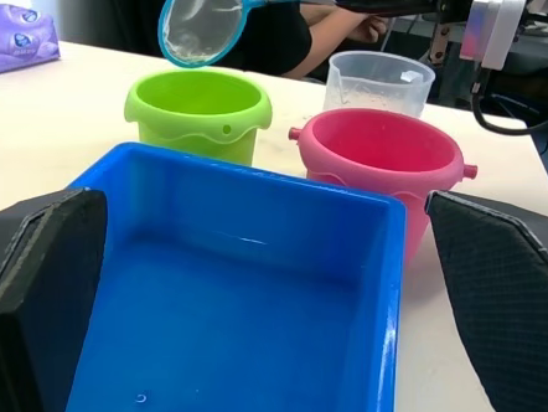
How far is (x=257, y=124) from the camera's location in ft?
1.196

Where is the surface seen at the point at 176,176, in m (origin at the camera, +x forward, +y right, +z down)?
(0.316, -0.065, -0.019)

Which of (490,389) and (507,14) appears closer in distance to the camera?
(490,389)

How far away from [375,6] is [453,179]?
15.8 centimetres

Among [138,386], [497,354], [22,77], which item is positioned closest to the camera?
[497,354]

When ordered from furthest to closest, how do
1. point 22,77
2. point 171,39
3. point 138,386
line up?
point 22,77 > point 171,39 > point 138,386

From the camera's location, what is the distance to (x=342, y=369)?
0.852ft

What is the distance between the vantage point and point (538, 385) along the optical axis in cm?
6.6

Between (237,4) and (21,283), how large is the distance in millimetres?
373

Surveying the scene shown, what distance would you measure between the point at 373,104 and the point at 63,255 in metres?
0.345

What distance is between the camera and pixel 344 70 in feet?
1.313

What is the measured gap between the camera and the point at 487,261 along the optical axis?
0.256 feet

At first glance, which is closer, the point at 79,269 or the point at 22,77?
the point at 79,269

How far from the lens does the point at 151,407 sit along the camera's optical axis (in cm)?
22.5

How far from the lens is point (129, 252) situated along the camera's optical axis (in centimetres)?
33.5

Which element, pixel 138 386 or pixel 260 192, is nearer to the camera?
pixel 138 386

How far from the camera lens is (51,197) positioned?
0.076m

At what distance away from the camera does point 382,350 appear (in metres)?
0.201

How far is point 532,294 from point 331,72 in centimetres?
33.8

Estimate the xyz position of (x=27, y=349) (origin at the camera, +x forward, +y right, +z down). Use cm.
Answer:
(5.7, -3.1, 1.8)

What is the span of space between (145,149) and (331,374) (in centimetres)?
18.1

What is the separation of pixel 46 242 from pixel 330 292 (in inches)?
10.48

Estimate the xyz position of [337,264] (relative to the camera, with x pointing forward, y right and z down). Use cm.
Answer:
(31.4, 4.0, 3.8)
